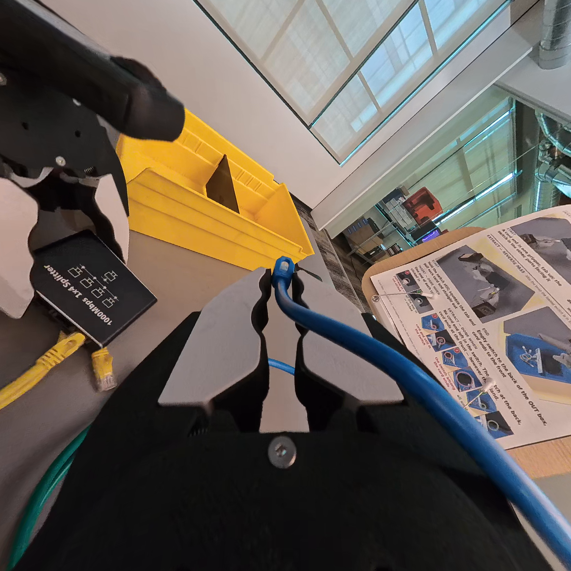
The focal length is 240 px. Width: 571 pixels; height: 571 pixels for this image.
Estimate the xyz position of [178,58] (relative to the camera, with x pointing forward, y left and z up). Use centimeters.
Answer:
(200.5, 89.2, 190.1)

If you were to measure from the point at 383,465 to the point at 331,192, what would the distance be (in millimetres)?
3837

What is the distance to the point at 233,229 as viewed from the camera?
0.338 metres

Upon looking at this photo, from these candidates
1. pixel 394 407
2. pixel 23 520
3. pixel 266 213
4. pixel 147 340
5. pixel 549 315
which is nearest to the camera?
pixel 394 407

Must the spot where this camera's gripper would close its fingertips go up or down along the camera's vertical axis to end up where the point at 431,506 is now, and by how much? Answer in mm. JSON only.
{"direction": "down", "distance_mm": 46}

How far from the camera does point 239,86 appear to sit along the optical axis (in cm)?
227.0

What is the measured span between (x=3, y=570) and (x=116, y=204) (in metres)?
0.236

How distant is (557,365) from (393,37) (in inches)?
130.29

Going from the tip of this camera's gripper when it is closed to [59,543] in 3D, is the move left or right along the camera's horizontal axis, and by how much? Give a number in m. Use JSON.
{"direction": "left", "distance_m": 0.038}

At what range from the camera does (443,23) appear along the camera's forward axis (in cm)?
234.6

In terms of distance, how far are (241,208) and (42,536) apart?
0.552 meters

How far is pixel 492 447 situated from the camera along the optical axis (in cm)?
4.8

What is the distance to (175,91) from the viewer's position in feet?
7.105

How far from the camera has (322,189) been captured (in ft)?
11.434

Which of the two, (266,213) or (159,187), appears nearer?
(159,187)

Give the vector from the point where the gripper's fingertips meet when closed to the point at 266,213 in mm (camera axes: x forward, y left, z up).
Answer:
(399, 41, 158)

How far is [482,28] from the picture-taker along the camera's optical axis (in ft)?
7.859

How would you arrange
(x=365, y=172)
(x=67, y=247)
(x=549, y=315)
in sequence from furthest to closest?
(x=365, y=172), (x=549, y=315), (x=67, y=247)

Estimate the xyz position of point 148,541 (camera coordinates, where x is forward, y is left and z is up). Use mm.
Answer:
(39, 22, -42)

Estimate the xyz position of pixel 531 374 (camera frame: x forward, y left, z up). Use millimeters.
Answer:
(309, -318, -115)

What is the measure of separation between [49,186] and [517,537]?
30.0 cm

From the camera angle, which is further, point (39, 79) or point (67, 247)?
point (67, 247)

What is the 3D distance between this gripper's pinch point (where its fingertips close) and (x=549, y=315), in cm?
40.5

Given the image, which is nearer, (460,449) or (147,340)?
(460,449)

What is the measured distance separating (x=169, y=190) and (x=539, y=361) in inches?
19.81

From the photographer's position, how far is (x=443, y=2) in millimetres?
2223

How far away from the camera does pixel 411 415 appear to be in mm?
61
